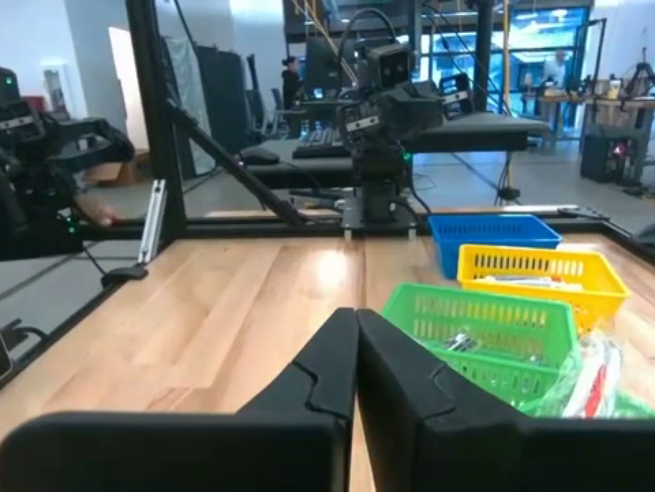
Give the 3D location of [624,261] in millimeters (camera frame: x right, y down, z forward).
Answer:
(414, 22, 619)

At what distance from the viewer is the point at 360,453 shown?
1.021 feet

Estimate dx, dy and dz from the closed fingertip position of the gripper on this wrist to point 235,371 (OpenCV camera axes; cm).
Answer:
(-9.4, 9.7, 29.9)

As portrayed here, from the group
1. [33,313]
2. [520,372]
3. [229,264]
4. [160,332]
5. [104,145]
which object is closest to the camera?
[520,372]

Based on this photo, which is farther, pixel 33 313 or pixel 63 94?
pixel 63 94

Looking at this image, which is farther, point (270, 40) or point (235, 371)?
point (270, 40)

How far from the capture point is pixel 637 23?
4.136 m

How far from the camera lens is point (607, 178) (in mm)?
4551

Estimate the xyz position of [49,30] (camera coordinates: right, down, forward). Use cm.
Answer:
(-244.5, -189.2, 383.6)

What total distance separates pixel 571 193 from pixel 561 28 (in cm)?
163.7

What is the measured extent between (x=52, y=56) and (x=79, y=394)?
4.528 m

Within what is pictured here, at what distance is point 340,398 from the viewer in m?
0.063

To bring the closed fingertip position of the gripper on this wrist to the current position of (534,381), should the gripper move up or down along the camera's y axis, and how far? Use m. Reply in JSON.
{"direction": "down", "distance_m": 0.077}

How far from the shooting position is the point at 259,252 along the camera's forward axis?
2.318ft

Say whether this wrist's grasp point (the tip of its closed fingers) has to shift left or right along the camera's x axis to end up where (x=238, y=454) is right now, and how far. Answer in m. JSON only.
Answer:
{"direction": "left", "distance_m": 0.016}

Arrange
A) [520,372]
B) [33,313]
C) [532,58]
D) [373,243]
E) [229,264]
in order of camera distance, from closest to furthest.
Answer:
[520,372], [33,313], [229,264], [373,243], [532,58]

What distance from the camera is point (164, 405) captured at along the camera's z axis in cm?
36.6

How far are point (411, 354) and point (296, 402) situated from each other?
26 millimetres

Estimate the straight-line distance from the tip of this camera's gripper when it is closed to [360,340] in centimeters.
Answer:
2.2

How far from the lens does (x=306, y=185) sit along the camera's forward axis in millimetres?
1091

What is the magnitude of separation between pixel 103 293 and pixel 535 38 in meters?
5.017

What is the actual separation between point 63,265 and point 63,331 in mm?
273

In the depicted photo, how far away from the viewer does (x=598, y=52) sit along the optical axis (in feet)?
13.962

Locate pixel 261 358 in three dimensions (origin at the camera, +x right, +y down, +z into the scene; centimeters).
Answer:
(-6.4, 10.8, 42.4)

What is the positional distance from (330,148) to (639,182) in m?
4.372

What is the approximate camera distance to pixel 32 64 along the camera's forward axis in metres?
3.730

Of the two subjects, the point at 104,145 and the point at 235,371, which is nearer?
the point at 235,371
